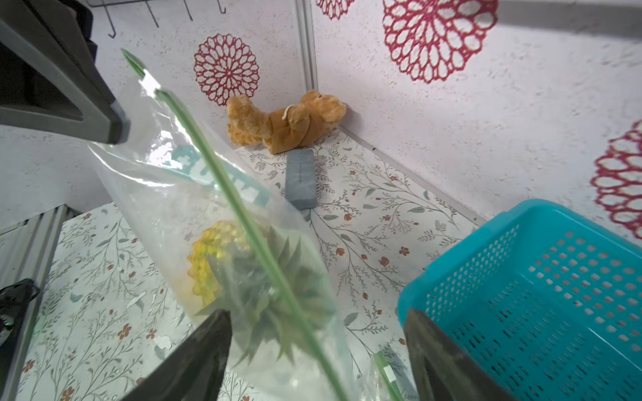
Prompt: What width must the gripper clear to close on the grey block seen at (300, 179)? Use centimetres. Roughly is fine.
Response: About 7 centimetres.

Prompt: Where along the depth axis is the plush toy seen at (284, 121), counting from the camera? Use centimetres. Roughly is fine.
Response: About 54 centimetres.

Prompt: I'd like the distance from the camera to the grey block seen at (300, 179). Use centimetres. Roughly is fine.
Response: About 49 centimetres.

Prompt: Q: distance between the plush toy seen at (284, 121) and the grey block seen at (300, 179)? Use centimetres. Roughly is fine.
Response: About 15 centimetres.

